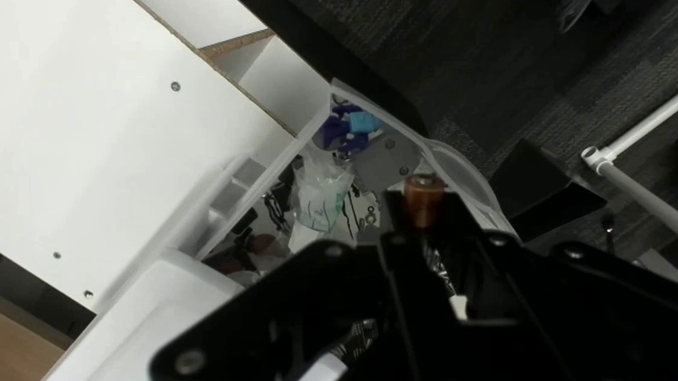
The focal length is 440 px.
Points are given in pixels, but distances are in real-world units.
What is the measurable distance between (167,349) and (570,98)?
4.049 feet

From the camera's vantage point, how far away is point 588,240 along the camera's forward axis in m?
1.29

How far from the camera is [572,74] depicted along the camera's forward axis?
3.601 feet

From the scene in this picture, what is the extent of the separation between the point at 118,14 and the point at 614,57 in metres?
1.12

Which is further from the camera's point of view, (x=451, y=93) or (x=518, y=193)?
(x=451, y=93)

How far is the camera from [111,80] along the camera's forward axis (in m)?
0.37

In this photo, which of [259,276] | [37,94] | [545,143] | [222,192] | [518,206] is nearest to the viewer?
[259,276]

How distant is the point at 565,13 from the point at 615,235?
83.0cm

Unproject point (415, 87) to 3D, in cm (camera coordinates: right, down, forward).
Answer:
(19.4, -26.2, 113.3)

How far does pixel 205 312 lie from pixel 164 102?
0.21 meters

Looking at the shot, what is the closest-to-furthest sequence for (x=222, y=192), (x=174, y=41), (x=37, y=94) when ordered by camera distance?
1. (x=222, y=192)
2. (x=174, y=41)
3. (x=37, y=94)

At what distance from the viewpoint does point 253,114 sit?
37.4 centimetres

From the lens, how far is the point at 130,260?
43.9 centimetres

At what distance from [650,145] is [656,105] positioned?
0.10 meters

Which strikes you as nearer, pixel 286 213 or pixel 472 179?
pixel 472 179

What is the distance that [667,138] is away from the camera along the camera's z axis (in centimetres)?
114.8

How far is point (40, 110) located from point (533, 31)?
103.7 cm

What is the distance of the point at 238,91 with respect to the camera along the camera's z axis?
0.37m

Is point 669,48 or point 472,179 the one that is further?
point 669,48

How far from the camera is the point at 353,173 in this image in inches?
9.94

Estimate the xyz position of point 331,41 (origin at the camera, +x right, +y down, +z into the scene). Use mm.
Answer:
(-18, -345, 1038)

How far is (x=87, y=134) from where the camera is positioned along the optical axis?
0.39m

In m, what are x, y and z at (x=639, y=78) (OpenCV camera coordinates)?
(0.736, -0.275, 1.093)
